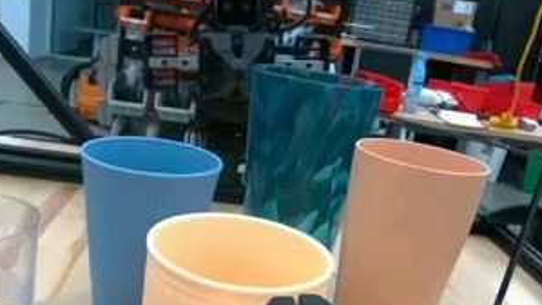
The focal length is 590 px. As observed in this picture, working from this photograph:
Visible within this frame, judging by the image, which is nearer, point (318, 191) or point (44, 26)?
point (318, 191)

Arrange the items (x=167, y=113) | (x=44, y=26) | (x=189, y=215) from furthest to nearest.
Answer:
1. (x=44, y=26)
2. (x=167, y=113)
3. (x=189, y=215)

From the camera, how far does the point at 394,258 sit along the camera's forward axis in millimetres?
325

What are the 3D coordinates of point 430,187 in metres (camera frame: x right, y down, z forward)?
(0.082, 0.019, 0.311)

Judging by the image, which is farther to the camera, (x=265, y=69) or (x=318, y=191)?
(x=265, y=69)

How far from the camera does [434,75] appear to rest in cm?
449.3

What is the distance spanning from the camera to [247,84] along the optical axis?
54.3 centimetres

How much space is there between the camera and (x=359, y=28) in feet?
14.614

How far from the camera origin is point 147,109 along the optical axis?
7.493 feet

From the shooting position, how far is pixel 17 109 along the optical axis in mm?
4500

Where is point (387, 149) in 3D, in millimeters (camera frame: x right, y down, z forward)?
(71, -1, 370)

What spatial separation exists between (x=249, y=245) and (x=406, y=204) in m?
0.087

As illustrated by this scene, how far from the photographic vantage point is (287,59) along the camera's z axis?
59.8 centimetres

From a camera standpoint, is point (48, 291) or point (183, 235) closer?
point (183, 235)

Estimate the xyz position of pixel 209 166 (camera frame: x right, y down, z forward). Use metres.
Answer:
(-0.038, 0.009, 0.356)

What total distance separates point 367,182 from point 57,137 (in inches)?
27.76

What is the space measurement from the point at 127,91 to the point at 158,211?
2.128 metres

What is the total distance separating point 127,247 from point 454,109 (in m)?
2.420

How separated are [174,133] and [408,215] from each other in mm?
2119

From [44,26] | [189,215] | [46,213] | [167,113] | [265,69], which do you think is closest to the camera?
[189,215]

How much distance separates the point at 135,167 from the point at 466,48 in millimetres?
4481

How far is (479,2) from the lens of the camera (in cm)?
474.7

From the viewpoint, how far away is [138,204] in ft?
1.001
